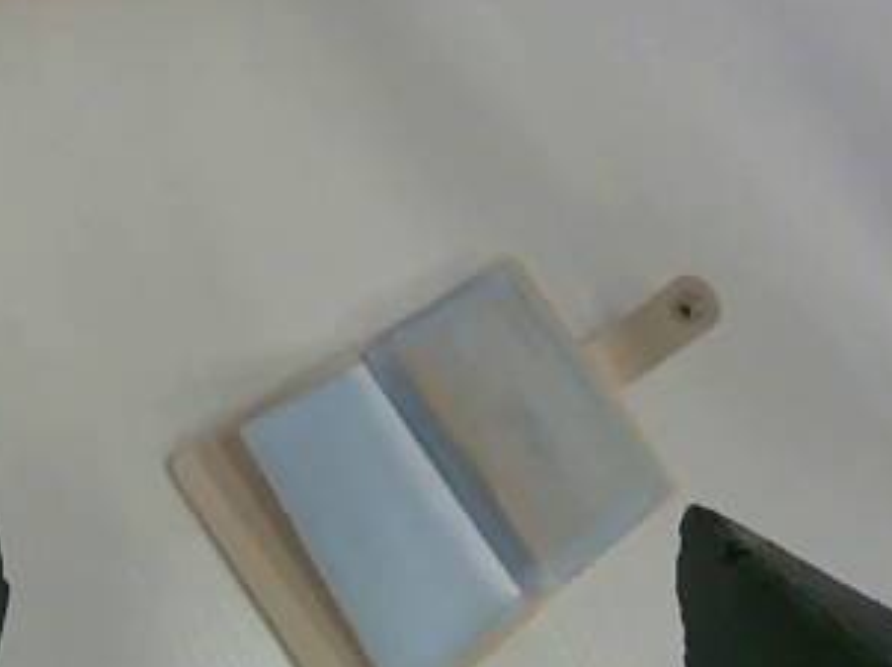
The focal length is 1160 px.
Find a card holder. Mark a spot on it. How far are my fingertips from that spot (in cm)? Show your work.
Where the fingertips would meet: at (333, 545), depth ≈ 14.9 cm
Card holder: at (413, 496), depth ≈ 36.1 cm
Forward = object depth − fingertip depth = 36.1 − 14.9 = 21.2 cm
Right of the fingertips ≈ 2.6 cm
Down from the fingertips ≈ 1.2 cm
Distance = √(forward² + right² + down²) = √(21.2² + 2.6² + 1.2²) = 21.4 cm
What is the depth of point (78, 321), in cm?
34.8
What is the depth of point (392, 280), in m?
0.400
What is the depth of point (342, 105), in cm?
41.8
